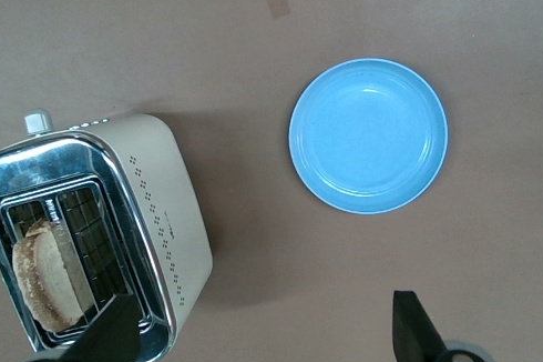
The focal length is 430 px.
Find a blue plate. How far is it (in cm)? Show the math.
Position in the image: (367, 123)
Edge pixels: (289, 136), (447, 136)
Size in the image = 447 - 289 = 158 px
Physical size ≈ 20.0 cm
Depth = focal length · physical size / size in the image = 430 · 20.0 / 158 = 54.4 cm
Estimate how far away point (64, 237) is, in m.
0.412
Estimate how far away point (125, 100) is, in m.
0.572
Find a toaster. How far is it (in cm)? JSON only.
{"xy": [109, 178], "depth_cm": 39.9}
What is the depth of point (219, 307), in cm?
61.4
